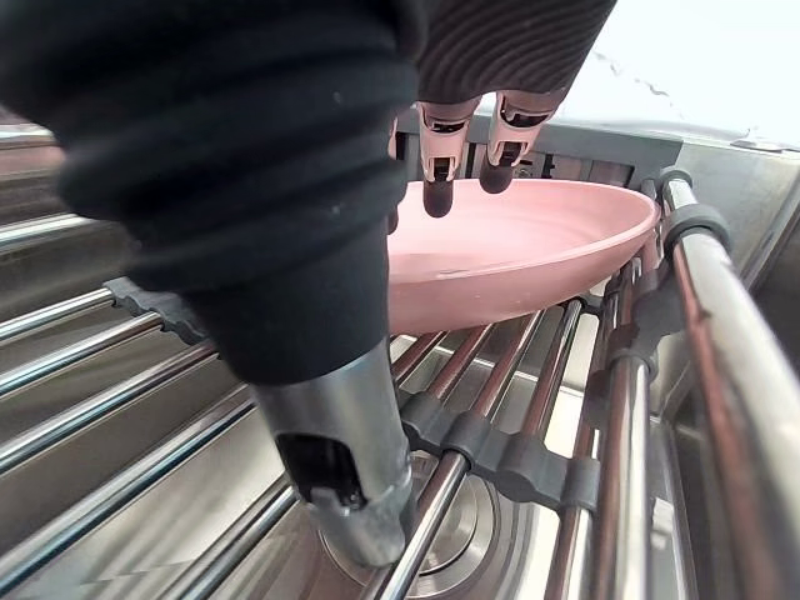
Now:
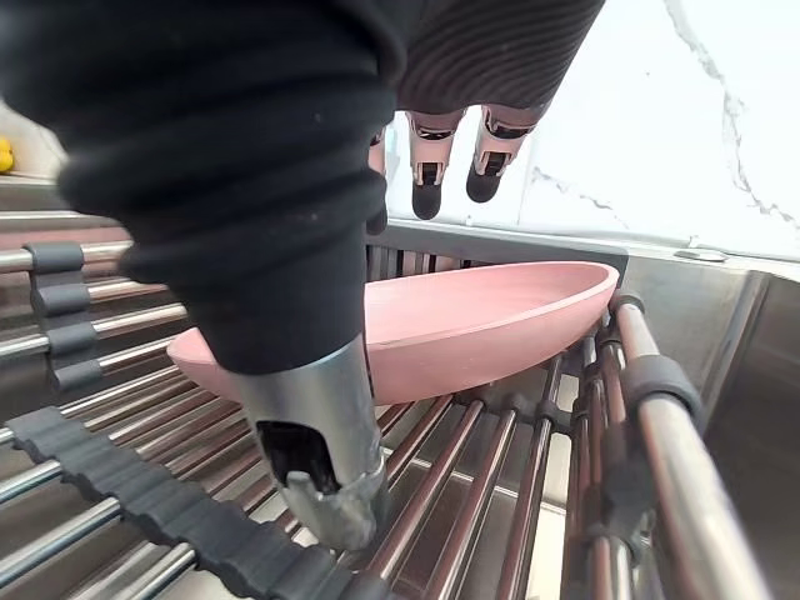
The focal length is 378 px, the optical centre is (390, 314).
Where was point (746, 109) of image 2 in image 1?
out of view
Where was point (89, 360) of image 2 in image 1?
hidden
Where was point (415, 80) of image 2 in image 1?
on the gripper
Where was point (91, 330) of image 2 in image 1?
hidden
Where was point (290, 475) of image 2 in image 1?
on the gripper
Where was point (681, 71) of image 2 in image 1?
out of view
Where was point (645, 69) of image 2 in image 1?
out of view
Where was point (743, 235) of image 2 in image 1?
out of view
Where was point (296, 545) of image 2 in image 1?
hidden
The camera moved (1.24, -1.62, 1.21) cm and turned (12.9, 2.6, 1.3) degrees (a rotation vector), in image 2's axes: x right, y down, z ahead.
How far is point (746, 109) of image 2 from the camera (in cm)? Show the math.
Match in image 1: out of view, so can't triangulate
Estimated depth ≈ 30.2 cm
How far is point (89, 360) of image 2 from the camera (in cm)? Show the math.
Match in image 1: hidden, so can't triangulate
Estimated depth ≈ 16.4 cm
